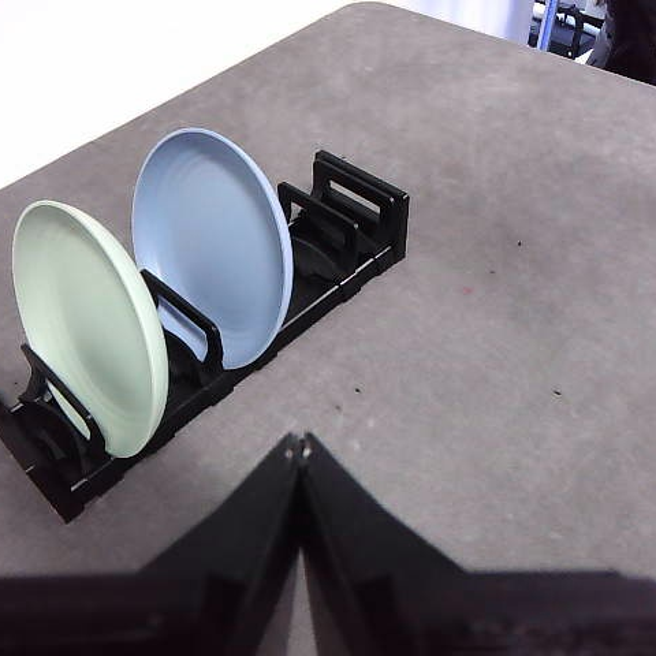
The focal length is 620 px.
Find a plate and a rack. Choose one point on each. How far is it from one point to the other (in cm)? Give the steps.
Plate: at (89, 315), depth ≈ 48.9 cm
Rack: at (347, 226), depth ≈ 56.5 cm
Gap across the image ≈ 22.5 cm
Depth gap = 56.5 − 48.9 = 7.6 cm
Straight-line distance = √(gap across the image² + depth gap²) = √(22.5² + 7.6²) = 23.7 cm
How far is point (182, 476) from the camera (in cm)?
48.9
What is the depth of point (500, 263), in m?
0.615
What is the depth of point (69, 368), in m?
0.510
